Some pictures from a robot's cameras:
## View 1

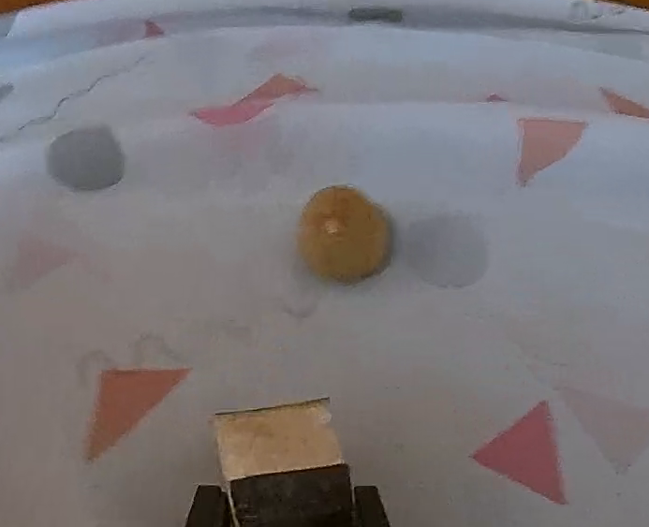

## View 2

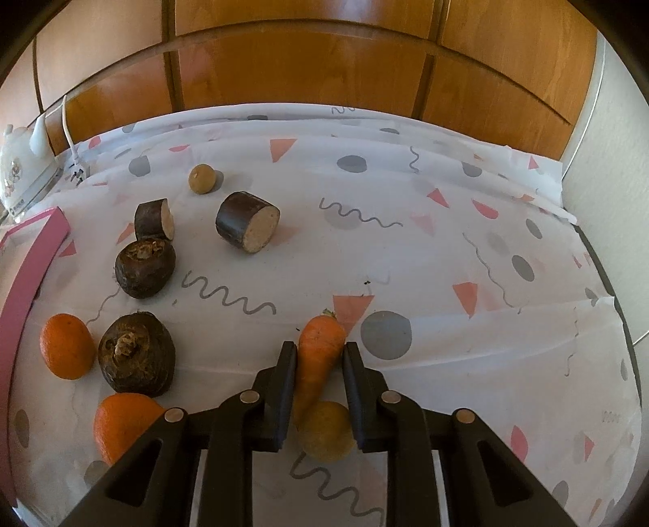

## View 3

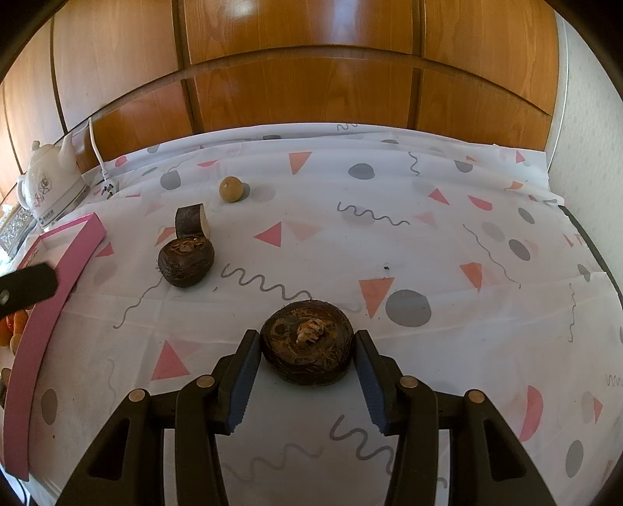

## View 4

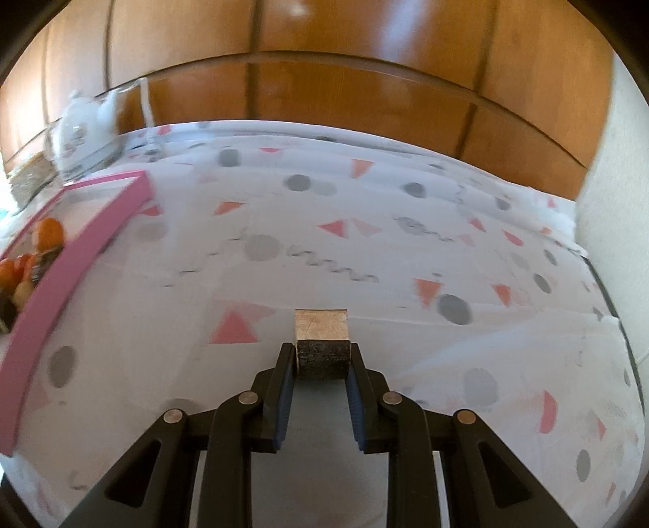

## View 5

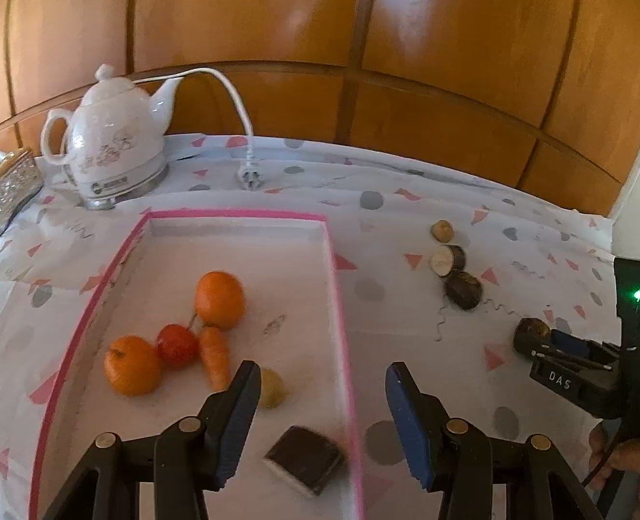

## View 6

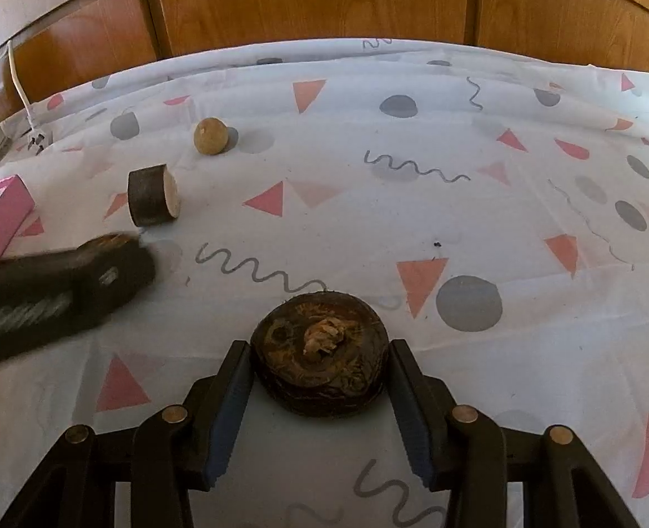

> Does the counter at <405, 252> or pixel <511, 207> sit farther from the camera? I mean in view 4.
pixel <511, 207>
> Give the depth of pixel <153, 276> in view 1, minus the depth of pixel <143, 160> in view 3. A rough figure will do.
-0.16 m
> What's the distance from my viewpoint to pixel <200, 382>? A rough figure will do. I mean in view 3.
0.07 m
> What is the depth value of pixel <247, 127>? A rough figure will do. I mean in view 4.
0.35 m
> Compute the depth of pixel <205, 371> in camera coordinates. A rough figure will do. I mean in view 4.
0.11 m
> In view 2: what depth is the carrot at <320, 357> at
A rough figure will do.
0.11 m
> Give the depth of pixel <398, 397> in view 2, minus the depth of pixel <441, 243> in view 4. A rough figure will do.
-0.14 m
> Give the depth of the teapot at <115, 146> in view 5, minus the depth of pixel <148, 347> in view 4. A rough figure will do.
0.17 m
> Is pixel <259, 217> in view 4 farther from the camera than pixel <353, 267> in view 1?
yes
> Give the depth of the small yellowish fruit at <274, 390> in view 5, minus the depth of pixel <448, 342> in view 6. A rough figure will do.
0.03 m
